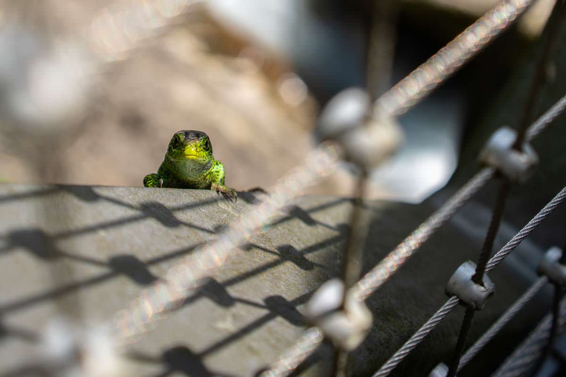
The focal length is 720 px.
So how far away from us is the cable clamp at x=359, y=128 in this picture? Give it in inches.
5.6 inches.

Can I get the width of the cable clamp at x=359, y=128? Give it in inches.
0.4 inches.

Need the cable clamp at x=359, y=128's length. Give it in inches.
0.6 inches.

